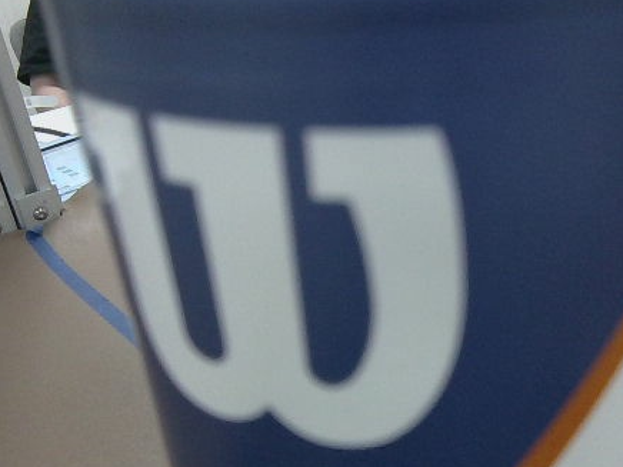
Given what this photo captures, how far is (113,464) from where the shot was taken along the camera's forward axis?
0.287m

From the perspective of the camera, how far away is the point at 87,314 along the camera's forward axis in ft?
1.299

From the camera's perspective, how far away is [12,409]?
329 mm

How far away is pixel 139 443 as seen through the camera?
297 millimetres

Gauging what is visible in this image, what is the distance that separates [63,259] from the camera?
1.507 ft

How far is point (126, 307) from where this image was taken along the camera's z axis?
395mm

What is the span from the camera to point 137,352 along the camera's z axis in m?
0.357

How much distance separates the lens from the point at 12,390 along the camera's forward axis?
34.2cm
